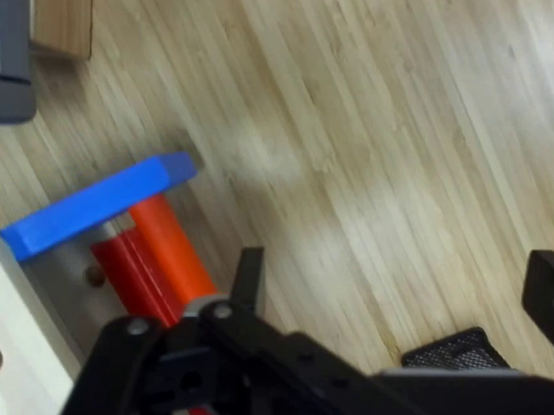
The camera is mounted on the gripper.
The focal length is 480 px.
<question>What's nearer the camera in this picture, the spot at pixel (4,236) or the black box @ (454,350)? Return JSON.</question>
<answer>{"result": "spot at pixel (4,236)"}</answer>
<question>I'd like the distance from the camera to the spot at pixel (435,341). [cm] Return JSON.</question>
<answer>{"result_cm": 31.6}</answer>
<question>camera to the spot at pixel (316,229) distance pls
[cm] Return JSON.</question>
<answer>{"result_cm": 31.3}</answer>
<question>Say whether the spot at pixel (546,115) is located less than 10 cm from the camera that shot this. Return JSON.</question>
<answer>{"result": false}</answer>
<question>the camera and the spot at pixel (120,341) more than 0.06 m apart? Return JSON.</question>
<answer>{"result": true}</answer>
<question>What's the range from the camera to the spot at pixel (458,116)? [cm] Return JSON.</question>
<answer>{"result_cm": 29.5}</answer>
